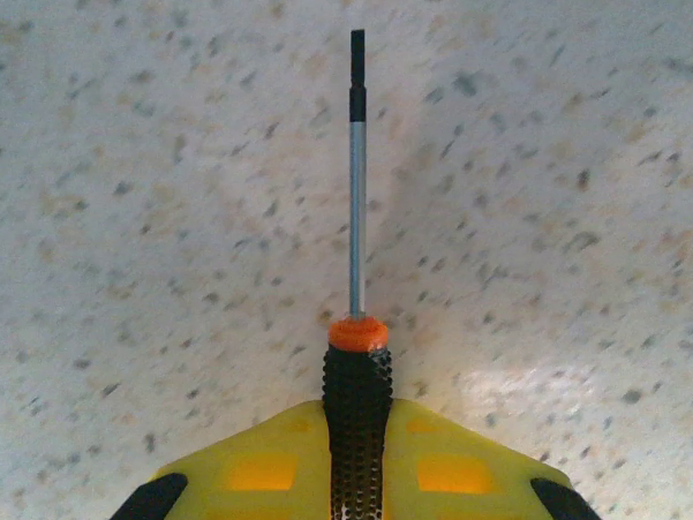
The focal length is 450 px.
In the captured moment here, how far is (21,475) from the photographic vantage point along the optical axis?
0.317 feet

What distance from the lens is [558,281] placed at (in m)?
0.090

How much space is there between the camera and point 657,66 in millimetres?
82

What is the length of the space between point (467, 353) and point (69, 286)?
0.267 feet

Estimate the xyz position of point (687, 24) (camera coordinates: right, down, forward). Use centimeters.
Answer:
(6.2, -4.3, 8.1)

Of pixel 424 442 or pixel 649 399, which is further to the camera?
pixel 649 399

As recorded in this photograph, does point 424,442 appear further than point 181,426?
No

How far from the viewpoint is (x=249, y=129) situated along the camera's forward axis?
0.084 m

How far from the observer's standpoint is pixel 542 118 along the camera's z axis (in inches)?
3.29

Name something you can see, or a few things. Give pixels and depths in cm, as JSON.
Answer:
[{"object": "small screwdriver", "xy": [356, 196], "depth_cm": 8.2}]

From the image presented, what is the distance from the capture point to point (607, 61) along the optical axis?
0.268ft

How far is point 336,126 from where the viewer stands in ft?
0.274

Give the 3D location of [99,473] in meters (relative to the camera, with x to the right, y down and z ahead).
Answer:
(-0.054, 0.046, 0.097)

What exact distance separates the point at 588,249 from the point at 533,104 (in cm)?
3.1

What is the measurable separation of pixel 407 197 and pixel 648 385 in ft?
0.217

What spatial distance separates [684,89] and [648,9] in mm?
16

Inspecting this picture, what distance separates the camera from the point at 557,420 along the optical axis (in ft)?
0.313
